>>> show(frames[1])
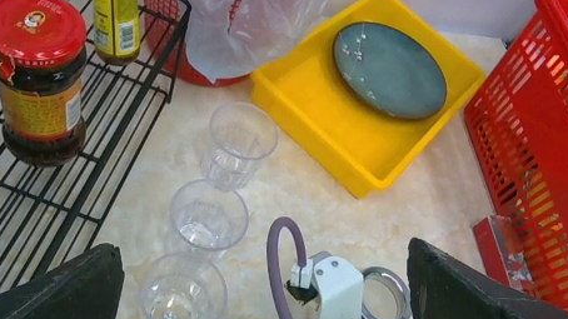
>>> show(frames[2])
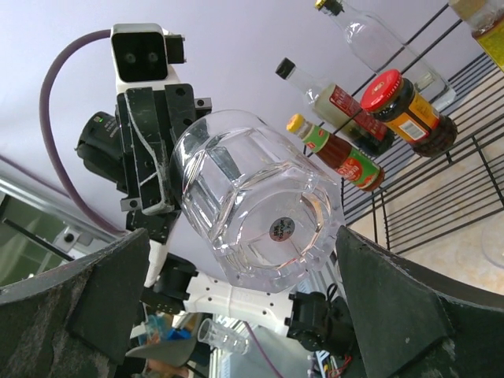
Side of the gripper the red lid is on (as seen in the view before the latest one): left
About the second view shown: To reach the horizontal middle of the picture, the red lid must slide left.
